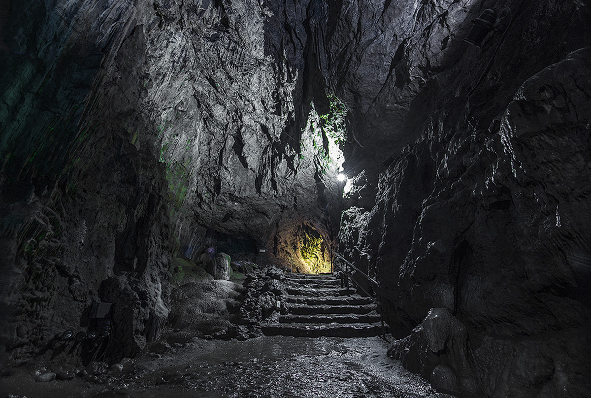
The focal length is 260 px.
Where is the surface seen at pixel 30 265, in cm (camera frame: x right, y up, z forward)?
(-384, -96, 384)

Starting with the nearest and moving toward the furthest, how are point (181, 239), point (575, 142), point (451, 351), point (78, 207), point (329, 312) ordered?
point (575, 142) → point (451, 351) → point (78, 207) → point (329, 312) → point (181, 239)

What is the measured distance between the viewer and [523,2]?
4.93m

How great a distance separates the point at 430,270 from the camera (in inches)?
201

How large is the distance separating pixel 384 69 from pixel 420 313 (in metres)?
7.61

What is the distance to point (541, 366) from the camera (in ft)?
9.84

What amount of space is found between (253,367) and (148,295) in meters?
3.16

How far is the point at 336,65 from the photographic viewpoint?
10.2 m

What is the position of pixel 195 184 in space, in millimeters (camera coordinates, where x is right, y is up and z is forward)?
(-4566, 640, 12047)

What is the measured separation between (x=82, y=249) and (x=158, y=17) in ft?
20.6

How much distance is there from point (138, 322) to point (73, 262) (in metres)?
1.81

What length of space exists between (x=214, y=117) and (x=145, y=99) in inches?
171

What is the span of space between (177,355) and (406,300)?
5008 mm

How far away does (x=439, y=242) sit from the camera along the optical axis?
5.01 metres

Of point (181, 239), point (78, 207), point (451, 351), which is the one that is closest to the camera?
point (451, 351)

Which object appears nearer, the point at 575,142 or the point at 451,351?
the point at 575,142

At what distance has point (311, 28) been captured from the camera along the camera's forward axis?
11.3m

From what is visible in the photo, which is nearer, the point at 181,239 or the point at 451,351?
the point at 451,351

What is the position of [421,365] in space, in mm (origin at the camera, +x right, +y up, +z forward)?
(2004, -2637, 4195)

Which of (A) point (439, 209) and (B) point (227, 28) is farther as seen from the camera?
(B) point (227, 28)

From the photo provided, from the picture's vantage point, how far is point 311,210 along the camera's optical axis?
1583 centimetres

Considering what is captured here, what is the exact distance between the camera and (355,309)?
7746 mm

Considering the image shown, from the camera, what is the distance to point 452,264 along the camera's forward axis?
4754 millimetres
